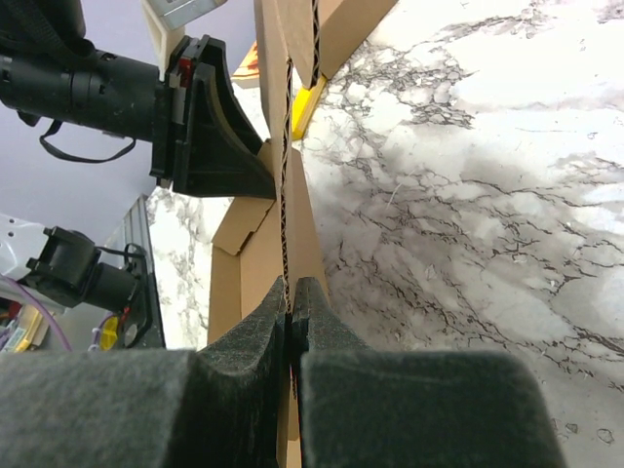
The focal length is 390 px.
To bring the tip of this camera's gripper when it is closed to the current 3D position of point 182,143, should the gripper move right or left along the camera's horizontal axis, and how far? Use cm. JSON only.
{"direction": "left", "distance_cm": 8.9}

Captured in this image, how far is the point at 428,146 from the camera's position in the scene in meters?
0.31

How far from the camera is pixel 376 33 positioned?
44.0 centimetres

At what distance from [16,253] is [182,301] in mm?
202

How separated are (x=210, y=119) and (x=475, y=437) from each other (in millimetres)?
280

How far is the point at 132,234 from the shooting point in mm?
739

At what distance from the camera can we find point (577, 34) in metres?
0.26

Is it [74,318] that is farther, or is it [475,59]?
[74,318]

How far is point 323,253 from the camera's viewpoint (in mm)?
338

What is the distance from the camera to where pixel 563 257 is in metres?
0.20

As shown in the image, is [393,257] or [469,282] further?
[393,257]

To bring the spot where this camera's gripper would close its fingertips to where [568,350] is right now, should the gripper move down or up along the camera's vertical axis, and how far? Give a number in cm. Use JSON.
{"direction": "down", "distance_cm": 3.8}

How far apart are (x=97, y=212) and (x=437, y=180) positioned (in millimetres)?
741

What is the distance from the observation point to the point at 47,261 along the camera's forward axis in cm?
47.8

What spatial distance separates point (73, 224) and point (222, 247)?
58.0cm

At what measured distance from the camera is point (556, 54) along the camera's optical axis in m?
0.26

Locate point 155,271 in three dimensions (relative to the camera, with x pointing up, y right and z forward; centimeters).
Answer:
(-5.4, -24.0, 57.9)

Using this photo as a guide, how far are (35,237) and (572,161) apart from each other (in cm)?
56.1

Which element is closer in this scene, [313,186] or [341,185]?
[341,185]

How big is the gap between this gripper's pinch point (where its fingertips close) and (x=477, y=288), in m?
0.13

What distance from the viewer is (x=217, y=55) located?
11.23 inches

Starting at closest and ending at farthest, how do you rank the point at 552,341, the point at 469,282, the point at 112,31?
the point at 552,341 → the point at 469,282 → the point at 112,31

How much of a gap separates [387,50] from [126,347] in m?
0.49

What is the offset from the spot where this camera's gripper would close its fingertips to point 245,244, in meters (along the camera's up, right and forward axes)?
(0.010, -0.061, 0.228)

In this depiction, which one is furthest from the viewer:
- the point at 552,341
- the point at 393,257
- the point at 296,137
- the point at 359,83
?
the point at 296,137

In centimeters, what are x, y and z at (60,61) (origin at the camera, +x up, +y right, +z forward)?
(11.3, -16.5, 24.7)

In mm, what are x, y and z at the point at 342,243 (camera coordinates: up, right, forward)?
(-6, 24, 326)
